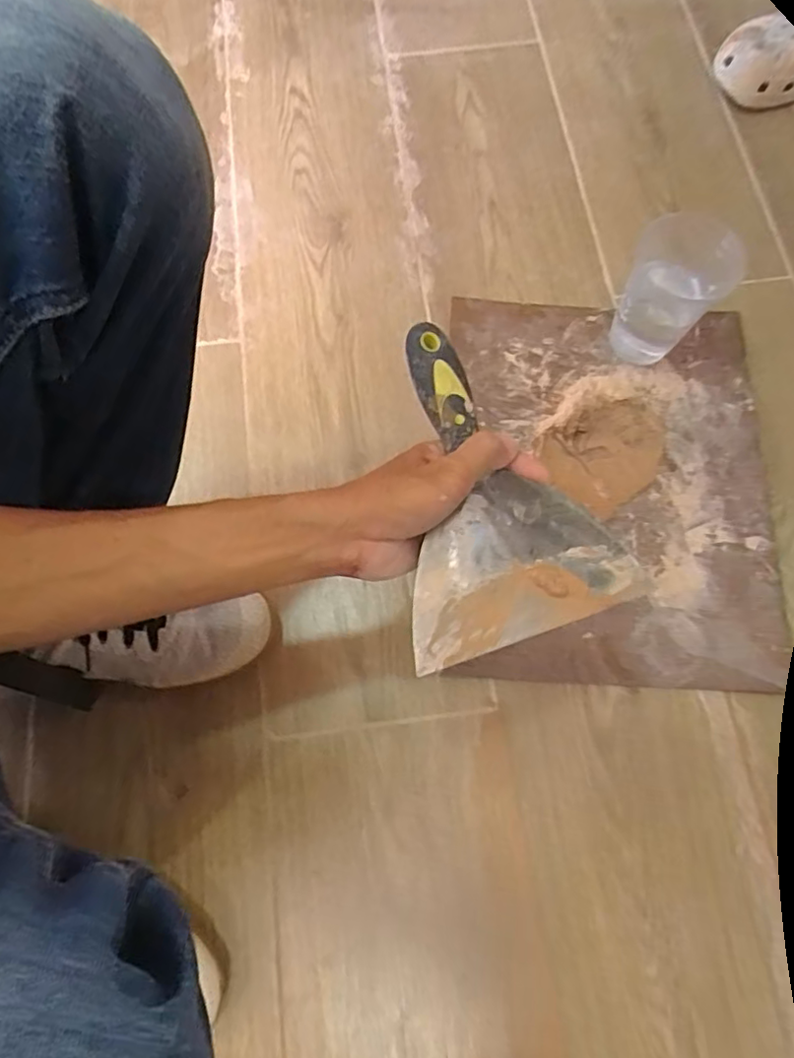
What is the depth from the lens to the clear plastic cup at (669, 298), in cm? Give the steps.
Opposite edges: (611, 348), (731, 228)
Real span across the line of sight ≈ 16.6 cm
Span in pixels = √((731 - 611)² + (348 - 228)²) = 170 px
Focal length ≈ 610 px
Distance from the camera = focal length × real span / span in pixels = 610 × 16.6 / 170 = 59.6 cm
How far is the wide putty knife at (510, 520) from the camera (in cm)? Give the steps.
Opposite edges: (430, 323), (439, 673)
Real span across the line of sight ≈ 21.1 cm
Span in pixels = √((439 - 430)² + (673 - 323)²) = 350 px
Distance from the camera = focal length × real span / span in pixels = 610 × 21.1 / 350 = 36.8 cm
